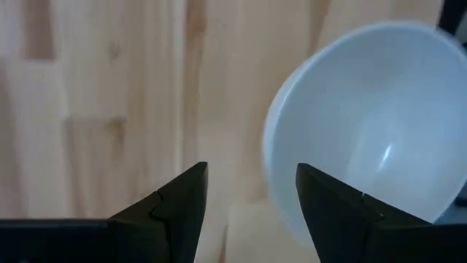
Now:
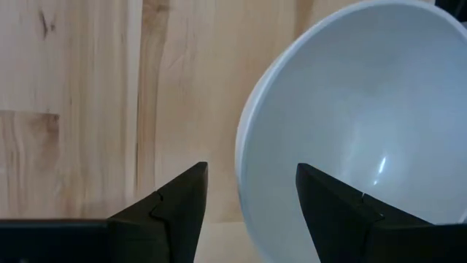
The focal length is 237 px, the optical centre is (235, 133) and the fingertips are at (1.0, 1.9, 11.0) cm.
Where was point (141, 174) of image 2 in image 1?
[186, 162]
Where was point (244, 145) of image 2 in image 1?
[271, 142]
